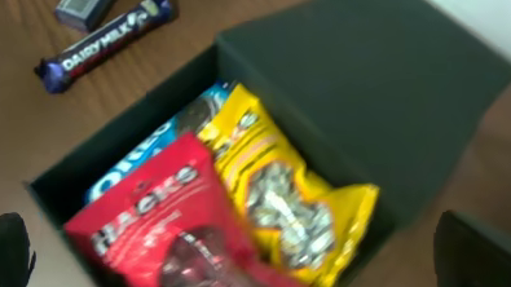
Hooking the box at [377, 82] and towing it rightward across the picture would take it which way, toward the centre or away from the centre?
away from the centre
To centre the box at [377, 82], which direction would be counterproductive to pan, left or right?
left
